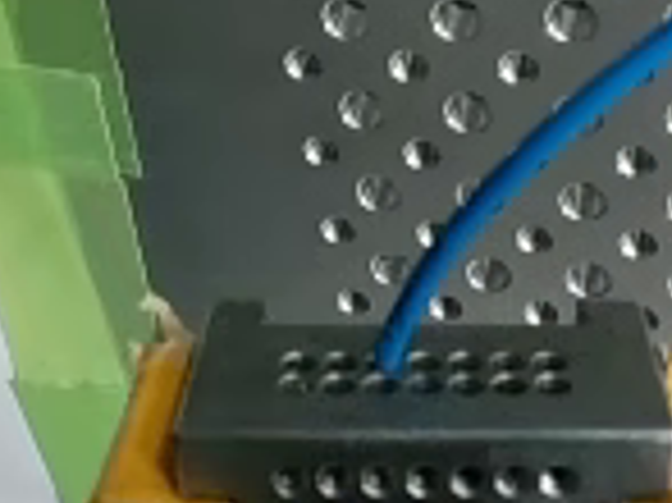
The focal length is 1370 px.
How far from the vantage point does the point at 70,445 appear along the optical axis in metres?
0.354

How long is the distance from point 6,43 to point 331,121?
65 millimetres

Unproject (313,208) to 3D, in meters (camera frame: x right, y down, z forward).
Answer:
(-0.005, -0.009, 0.277)

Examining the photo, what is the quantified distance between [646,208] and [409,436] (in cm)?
16.5

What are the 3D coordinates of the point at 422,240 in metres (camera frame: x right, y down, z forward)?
(0.018, -0.002, 0.277)

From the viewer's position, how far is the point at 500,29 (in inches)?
9.35

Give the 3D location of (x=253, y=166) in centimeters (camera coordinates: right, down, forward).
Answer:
(-1.6, -1.7, 27.4)

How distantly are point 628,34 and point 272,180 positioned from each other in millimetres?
80

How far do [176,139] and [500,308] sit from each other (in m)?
0.075

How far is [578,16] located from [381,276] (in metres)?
0.077

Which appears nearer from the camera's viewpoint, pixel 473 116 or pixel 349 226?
pixel 473 116

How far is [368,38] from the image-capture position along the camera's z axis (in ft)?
0.807

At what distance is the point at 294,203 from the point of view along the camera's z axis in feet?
0.912

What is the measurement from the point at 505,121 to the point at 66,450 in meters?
0.163

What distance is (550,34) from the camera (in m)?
0.235

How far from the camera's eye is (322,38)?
0.248m

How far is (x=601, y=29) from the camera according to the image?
232 millimetres

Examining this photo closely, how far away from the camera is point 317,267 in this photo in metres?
0.288

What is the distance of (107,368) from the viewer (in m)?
0.329
